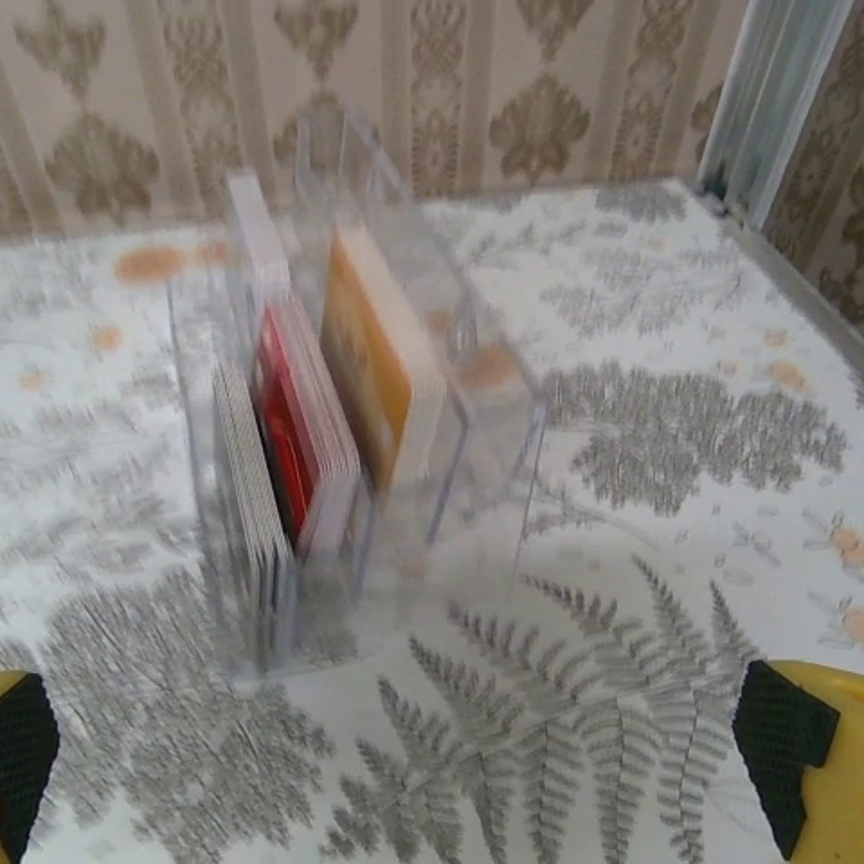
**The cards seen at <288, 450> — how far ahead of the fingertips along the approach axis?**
12.5 centimetres

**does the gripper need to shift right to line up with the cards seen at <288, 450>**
no

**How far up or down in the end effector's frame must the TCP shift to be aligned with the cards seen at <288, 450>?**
down 2.6 centimetres

